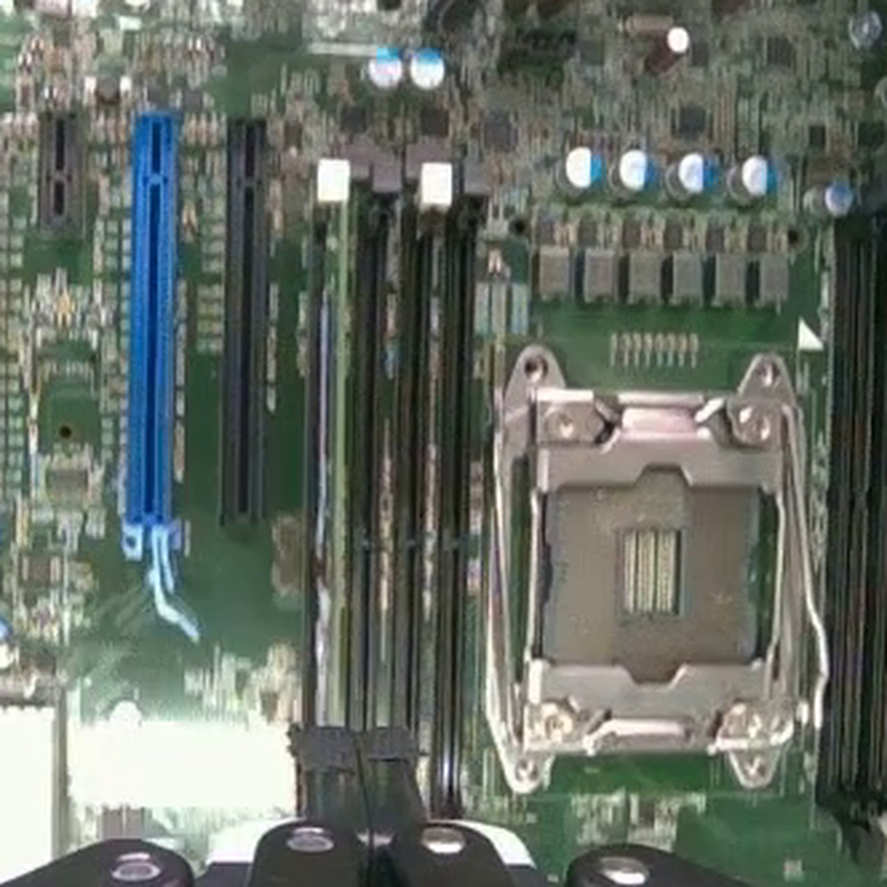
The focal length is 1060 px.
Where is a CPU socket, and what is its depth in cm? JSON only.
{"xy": [647, 570], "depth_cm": 24.5}
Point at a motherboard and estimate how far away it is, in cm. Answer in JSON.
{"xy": [447, 327], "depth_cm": 24.1}
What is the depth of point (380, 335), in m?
0.239
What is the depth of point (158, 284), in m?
0.233
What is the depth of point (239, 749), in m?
0.242
